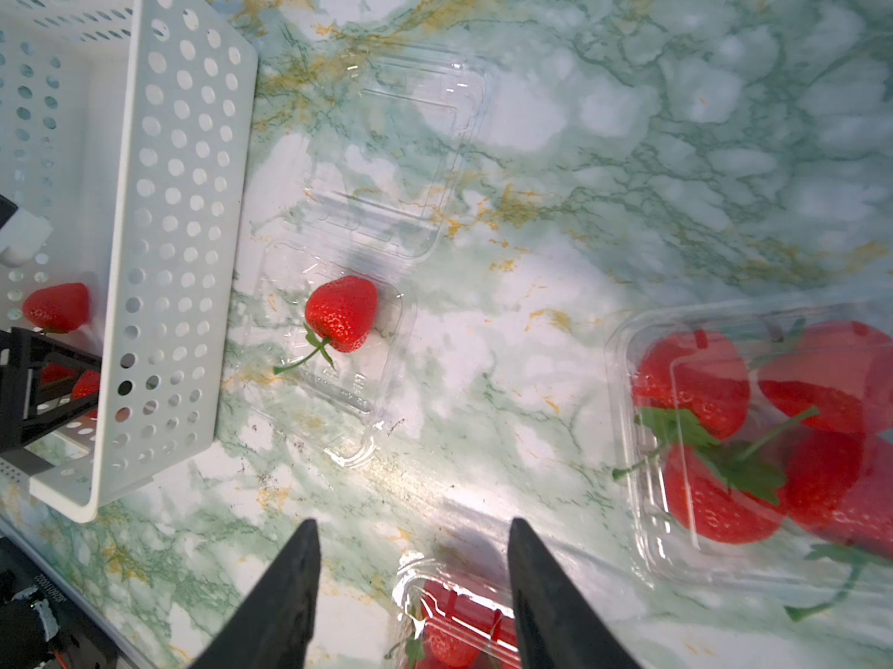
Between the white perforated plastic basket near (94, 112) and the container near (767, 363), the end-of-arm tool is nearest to the container.
